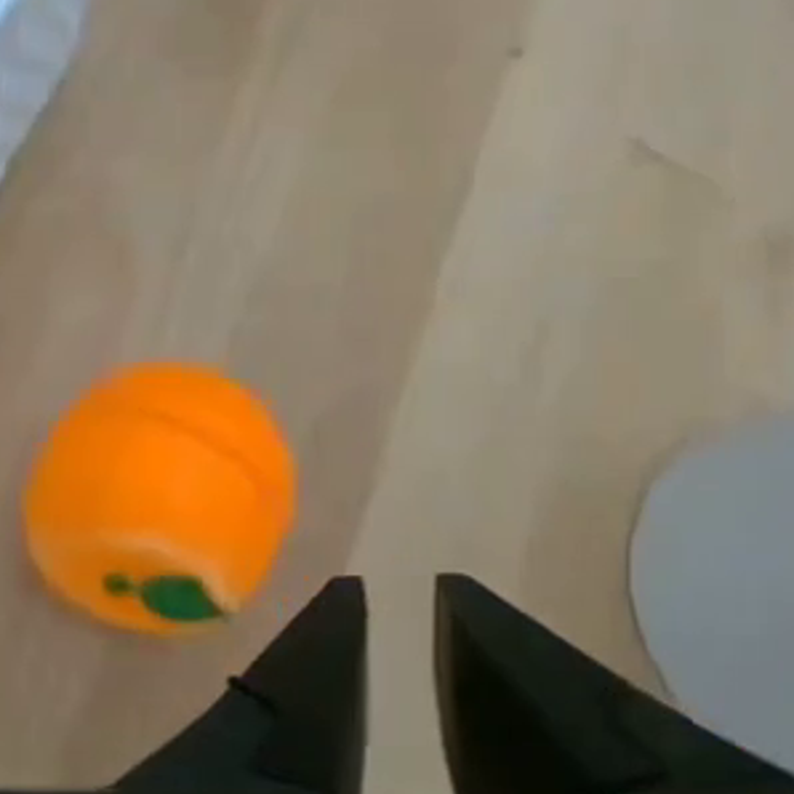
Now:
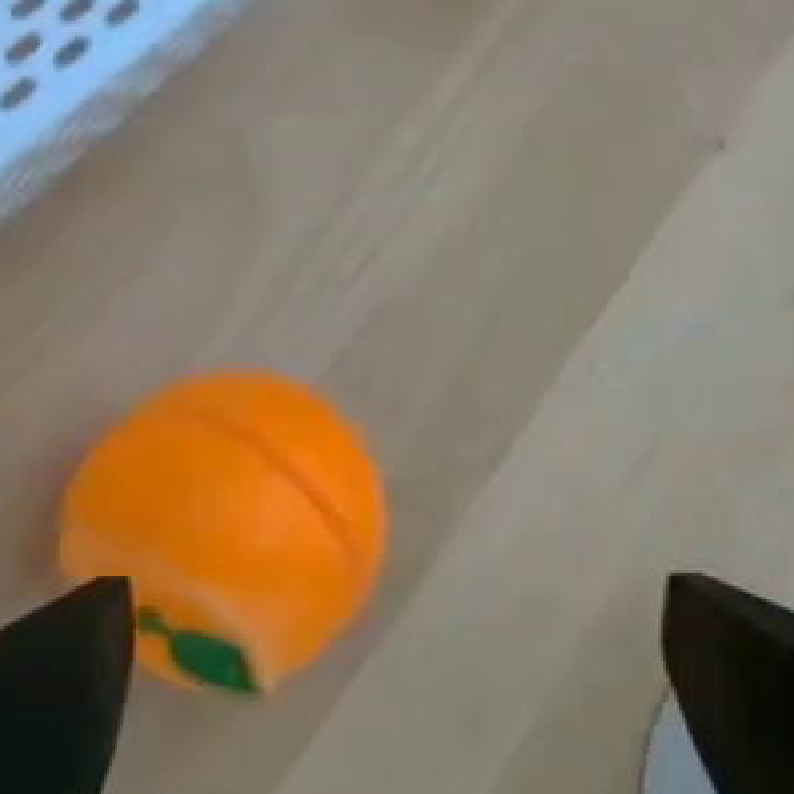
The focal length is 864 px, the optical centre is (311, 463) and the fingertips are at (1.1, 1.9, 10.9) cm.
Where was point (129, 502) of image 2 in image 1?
[72, 487]
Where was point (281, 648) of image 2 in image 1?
[233, 573]
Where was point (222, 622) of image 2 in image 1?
[175, 566]
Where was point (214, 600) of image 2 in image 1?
[163, 551]
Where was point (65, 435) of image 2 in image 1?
[25, 466]
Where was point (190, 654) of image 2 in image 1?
[160, 601]
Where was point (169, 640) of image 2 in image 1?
[139, 595]
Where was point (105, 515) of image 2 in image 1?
[55, 511]
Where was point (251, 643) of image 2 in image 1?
[206, 576]
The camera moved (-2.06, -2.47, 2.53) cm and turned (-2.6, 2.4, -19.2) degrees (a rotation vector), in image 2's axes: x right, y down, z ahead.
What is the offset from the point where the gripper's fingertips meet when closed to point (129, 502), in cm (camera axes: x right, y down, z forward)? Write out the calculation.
In image 1: (72, 487)
Lens distortion: small
Corrected for the turn = (72, 487) rotated by (2.6, -2.4, 19.2) degrees = (45, 361)
Parallax in y = 361 - 502 = -141 px
Pixels from centre = 361 - 463 = -102 px
Depth = (focal length * move down - pixels from centre * move ahead) / parallax = (864 * (-2.47) - (-102) * 2.53) / (-141) = (-2134.08 - (-258.06)) / (-141) = -1876.02 / (-141) = 13.3 cm
Right of the camera = (x - centre x) * depth / focal length = (129 - 311) * 13.3 / 864 = -2.8 cm
Down from the camera = (y - centre y) * depth / focal length = (502 - 463) * 13.3 / 864 = 0.6 cm
Offset = (right, down, depth) - fingertips = (-2.8, 0.6, 13.3) - (1.1, 1.9, 10.9) = (-3.9, -1.3, 2.4) cm
Between the fingers? no
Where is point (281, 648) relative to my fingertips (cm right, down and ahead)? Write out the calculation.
In image 1: (233, 573)
Lens distortion: small
Corrected for the turn = (233, 573) rotated by (2.6, -2.4, 19.2) degrees = (172, 497)
Parallax in y = 497 - 648 = -151 px
Pixels from centre = 497 - 463 = 34 px
Depth = (focal length * move down - pixels from centre * move ahead) / parallax = (864 * (-2.47) - 34 * 2.53) / (-151) = (-2134.08 - 86.02) / (-151) = -2220.1 / (-151) = 14.7 cm
Right of the camera = (x - centre x) * depth / focal length = (281 - 311) * 14.7 / 864 = -0.5 cm
Down from the camera = (y - centre y) * depth / focal length = (648 - 463) * 14.7 / 864 = 3.1 cm
Offset = (right, down, depth) - fingertips = (-0.5, 3.1, 14.7) - (1.1, 1.9, 10.9) = (-1.6, 1.2, 3.8) cm
Between the fingers? no
